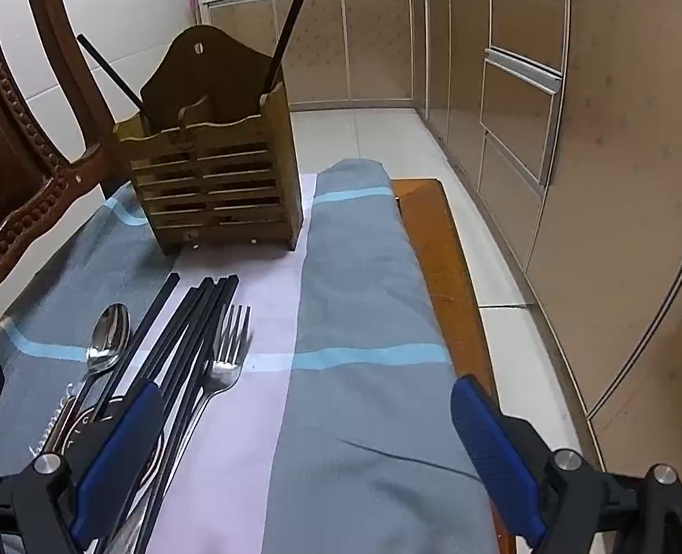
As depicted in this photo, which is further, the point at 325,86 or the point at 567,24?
the point at 325,86

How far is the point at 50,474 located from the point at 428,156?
1.66 metres

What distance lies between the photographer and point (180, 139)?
274 mm

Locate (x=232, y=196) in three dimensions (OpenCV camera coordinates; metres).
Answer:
(-0.089, -0.067, 0.309)

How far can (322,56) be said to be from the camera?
193.4 cm

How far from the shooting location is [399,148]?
5.364 ft

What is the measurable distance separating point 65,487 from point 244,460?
0.14 meters

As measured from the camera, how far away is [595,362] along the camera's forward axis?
0.56 metres

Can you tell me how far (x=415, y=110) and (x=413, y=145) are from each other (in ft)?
1.90

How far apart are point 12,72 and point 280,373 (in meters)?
0.94

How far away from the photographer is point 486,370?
235 mm

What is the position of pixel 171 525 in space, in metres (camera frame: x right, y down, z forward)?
(-0.084, 0.128, 0.155)

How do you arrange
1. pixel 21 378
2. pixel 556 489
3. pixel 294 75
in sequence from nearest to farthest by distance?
1. pixel 556 489
2. pixel 21 378
3. pixel 294 75

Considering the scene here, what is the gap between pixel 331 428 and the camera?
0.20 meters

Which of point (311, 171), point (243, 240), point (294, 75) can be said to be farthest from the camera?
point (294, 75)

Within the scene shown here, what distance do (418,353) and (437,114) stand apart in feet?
5.26

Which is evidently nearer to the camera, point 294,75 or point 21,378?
point 21,378

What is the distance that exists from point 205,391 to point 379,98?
219.9cm

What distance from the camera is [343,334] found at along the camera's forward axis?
0.25 meters

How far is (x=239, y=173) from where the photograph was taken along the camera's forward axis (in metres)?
0.30

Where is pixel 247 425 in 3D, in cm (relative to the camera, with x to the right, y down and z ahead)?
(-5.2, 8.4, 20.4)

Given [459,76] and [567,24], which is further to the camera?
[459,76]

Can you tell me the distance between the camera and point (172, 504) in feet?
0.54
